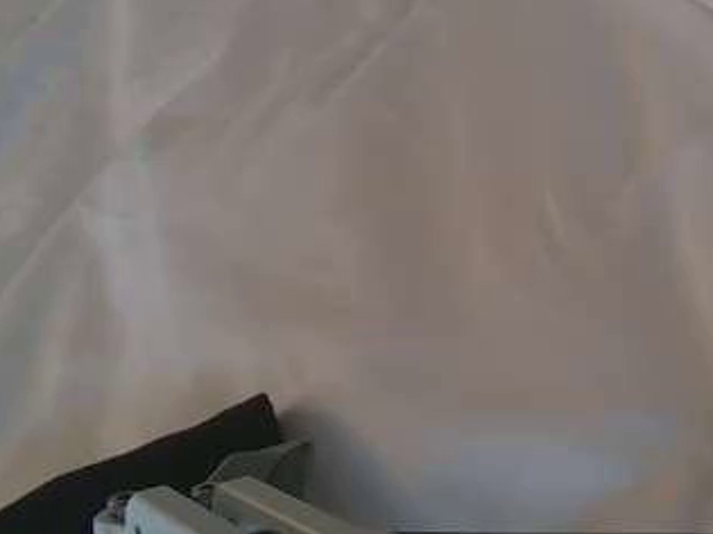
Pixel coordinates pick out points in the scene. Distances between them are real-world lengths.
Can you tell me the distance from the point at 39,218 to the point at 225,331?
17.1 centimetres

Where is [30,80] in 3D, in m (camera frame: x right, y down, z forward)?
(-0.192, -0.112, 0.561)

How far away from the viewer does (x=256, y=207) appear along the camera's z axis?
1.092 feet

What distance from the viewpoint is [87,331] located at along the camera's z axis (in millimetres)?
330

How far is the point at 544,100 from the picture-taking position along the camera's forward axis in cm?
31.0

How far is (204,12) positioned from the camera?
519 mm

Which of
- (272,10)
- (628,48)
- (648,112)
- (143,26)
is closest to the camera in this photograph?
(648,112)

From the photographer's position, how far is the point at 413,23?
39.4 centimetres

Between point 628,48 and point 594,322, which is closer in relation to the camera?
point 594,322

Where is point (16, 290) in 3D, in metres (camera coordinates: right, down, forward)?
(-0.133, 0.009, 0.376)

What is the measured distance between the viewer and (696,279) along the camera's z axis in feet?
0.728

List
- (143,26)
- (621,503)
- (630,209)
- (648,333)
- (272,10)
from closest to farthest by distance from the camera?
1. (621,503)
2. (648,333)
3. (630,209)
4. (272,10)
5. (143,26)

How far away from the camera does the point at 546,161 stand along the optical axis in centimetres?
28.3

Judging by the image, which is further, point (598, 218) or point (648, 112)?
point (648, 112)

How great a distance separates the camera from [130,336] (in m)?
0.315

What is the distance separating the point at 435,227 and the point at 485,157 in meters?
0.034

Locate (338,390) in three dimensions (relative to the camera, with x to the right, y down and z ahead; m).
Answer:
(-0.004, 0.034, 0.250)

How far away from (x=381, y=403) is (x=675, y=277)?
85 mm

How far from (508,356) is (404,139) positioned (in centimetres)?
11.7

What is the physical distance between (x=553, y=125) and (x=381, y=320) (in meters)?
0.093

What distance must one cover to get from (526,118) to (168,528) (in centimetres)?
20.8

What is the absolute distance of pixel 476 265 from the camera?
260 millimetres

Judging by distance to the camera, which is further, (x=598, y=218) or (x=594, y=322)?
(x=598, y=218)
